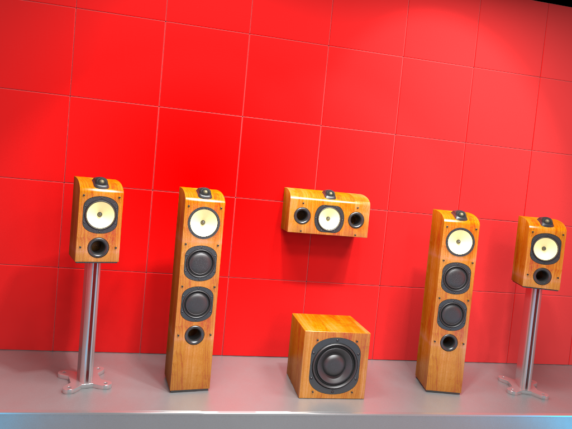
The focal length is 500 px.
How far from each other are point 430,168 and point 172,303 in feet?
6.12

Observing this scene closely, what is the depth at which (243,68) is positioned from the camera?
302 cm

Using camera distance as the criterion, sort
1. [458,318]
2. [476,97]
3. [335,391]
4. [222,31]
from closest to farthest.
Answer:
[335,391] < [458,318] < [222,31] < [476,97]

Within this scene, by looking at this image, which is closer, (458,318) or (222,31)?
(458,318)

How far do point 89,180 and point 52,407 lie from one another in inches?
42.1

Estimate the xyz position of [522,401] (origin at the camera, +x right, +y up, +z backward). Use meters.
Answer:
(1.35, -1.07, -2.82)

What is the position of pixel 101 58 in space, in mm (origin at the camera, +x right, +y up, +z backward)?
(-1067, 902, -2871)

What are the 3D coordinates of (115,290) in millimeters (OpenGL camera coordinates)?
(-1021, -458, -2974)

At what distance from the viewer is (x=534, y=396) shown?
115 inches

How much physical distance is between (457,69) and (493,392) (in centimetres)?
204

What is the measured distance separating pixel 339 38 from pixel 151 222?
5.36 ft

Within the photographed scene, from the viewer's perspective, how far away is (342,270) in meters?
3.22

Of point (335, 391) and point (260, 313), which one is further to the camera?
point (260, 313)

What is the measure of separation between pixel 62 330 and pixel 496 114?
3094 mm

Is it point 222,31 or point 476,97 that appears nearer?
point 222,31

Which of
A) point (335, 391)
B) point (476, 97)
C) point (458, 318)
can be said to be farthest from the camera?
point (476, 97)

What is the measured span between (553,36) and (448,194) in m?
1.31

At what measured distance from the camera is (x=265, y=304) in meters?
3.15

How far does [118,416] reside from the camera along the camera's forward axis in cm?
225

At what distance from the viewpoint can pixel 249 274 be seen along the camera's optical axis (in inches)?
123

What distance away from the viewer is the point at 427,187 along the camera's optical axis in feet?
10.8

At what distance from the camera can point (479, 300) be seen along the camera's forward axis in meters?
3.42

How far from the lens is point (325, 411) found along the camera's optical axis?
8.08 ft
